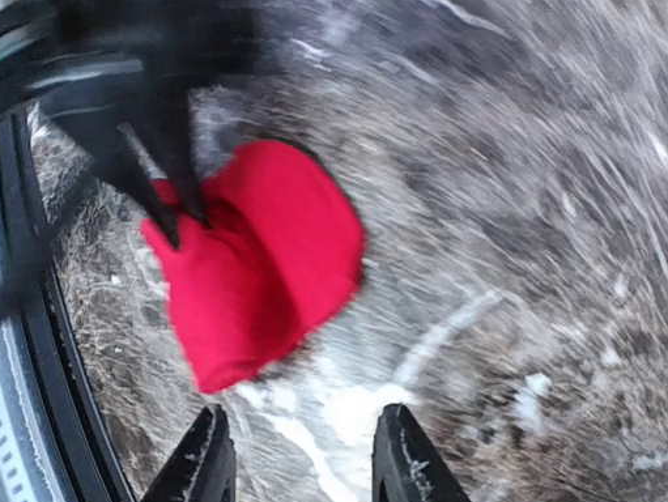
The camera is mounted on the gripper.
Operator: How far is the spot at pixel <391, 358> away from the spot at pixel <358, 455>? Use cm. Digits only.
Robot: 3.6
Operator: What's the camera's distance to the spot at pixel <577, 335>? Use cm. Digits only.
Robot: 12.4
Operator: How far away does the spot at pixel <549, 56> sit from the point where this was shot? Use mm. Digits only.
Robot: 141
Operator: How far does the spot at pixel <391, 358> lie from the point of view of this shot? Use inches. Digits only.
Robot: 5.7
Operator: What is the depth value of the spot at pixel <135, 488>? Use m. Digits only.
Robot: 0.174
